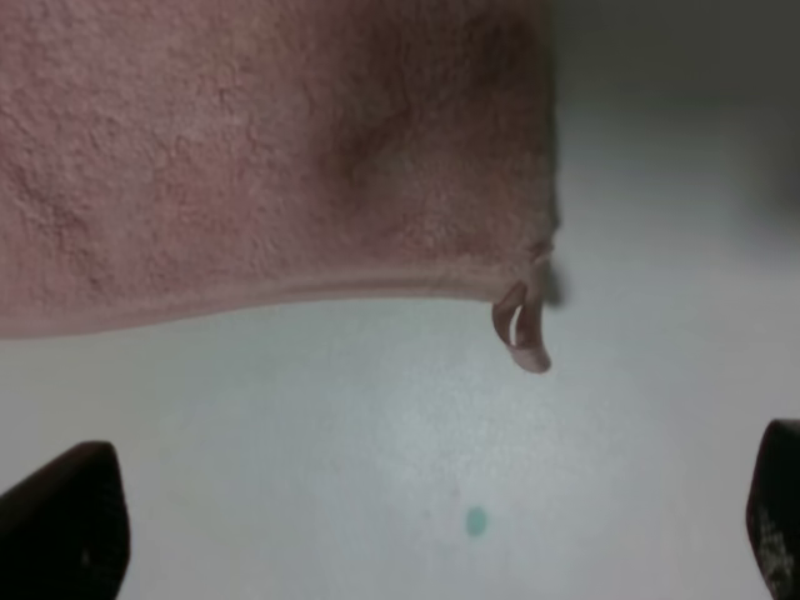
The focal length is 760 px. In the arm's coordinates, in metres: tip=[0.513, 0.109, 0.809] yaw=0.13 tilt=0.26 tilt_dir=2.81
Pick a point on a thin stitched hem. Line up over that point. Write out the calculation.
Thin stitched hem: pixel (250, 294)
Going straight down, the gripper lands at: (479, 358)
Gap right in the picture ≈ -0.058 m
Gap up in the picture ≈ 0.014 m
Picture right, in the arm's axes = (cos(yaw), sin(yaw)) = (cos(0.13), sin(0.13)) = (0.992, 0.130)
Picture up, in the arm's axes = (-sin(yaw), cos(yaw)) = (-0.130, 0.992)
Move = gap right * picture right + gap up * picture up = -0.058 * (0.992, 0.130) + 0.014 * (-0.130, 0.992) = (-0.059, 0.006) m
Goal = tip + move = (0.513, 0.109) + (-0.059, 0.006) = (0.454, 0.115) m
Length of the move = sqrt((-0.059)^2 + 0.006^2) = 0.059 m
Lined up to begin with (within 0.02 m)? 0.059 >= 0.02, so no
